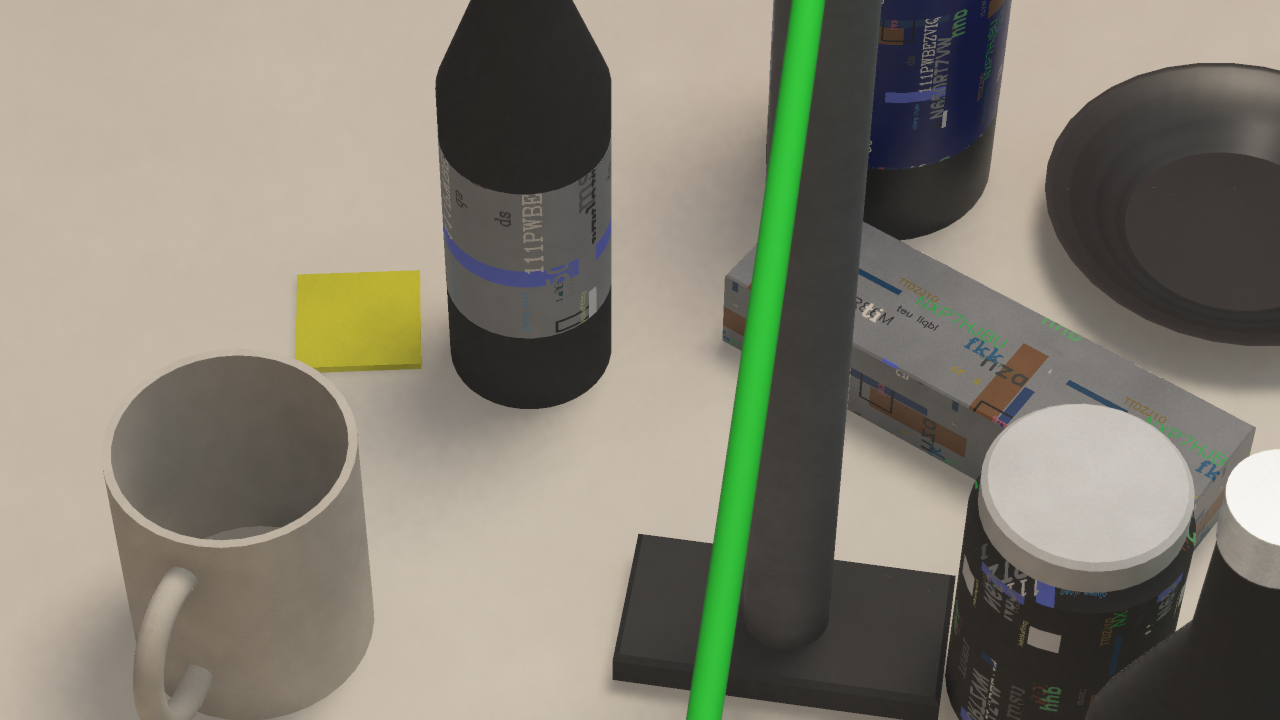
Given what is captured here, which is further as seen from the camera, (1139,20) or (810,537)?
(1139,20)

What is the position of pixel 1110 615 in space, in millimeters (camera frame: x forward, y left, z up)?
(1028, -147, -80)

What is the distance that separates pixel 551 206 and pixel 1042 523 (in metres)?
0.211

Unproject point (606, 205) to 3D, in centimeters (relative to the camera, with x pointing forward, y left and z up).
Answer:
(114.8, 1.2, 5.4)

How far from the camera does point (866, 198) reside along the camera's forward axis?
1.240m

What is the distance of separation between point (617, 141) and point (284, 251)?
140 millimetres

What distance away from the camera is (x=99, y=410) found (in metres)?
1.201

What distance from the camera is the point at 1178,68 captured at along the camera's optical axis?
1288 millimetres

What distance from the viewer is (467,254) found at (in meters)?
1.149

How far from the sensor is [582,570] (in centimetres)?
115.5

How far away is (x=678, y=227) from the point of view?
126.1cm

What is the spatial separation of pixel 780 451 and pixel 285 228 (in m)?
0.299

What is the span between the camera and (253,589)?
3.469ft

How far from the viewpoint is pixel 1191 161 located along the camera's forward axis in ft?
4.199

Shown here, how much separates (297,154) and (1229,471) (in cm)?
38.6

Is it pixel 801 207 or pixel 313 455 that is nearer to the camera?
pixel 801 207

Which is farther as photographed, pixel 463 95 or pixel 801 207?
pixel 463 95
